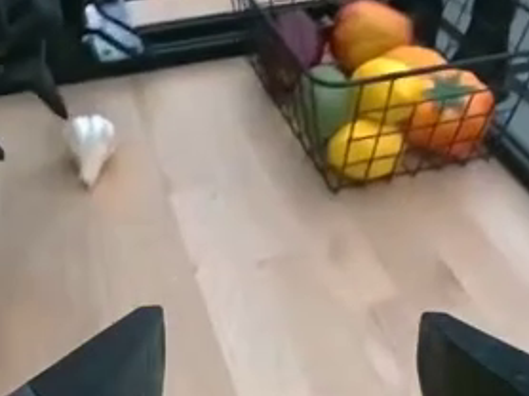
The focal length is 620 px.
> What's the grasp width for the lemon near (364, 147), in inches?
2.5 inches
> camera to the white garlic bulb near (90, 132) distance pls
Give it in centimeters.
54.3 centimeters
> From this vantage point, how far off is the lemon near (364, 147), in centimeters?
51.8 centimeters
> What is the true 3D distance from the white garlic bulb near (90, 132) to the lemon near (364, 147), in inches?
9.4 inches
